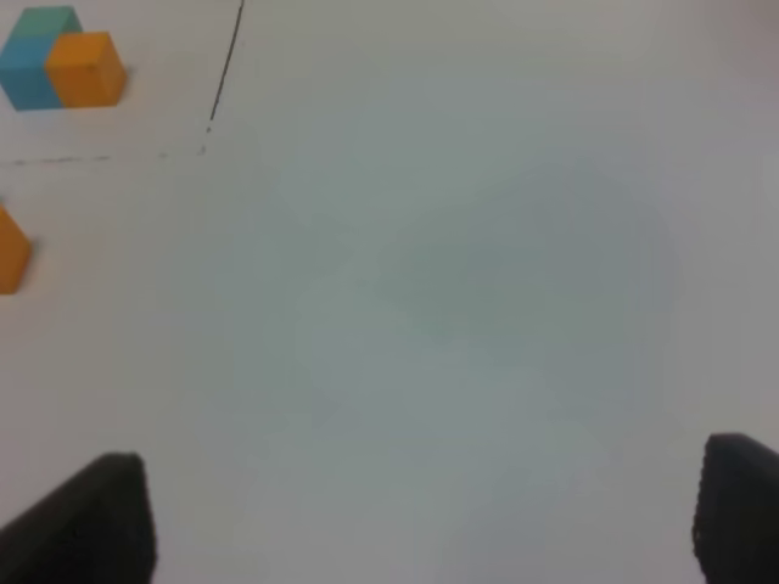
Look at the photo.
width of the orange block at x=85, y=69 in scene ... 6 cm
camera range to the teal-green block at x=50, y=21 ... 57 cm
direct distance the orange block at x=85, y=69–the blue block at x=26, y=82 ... 5 cm
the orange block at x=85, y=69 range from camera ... 54 cm
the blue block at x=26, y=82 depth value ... 54 cm
